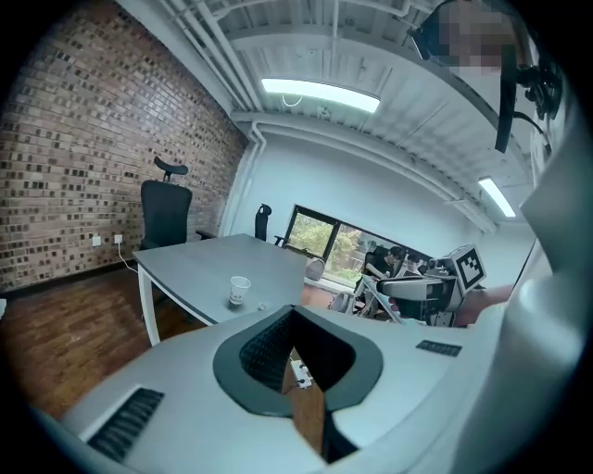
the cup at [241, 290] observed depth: 49.8 centimeters
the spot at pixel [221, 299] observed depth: 48.9 centimeters
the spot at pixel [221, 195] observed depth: 257.4 centimeters
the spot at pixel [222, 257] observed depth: 83.6 centimeters
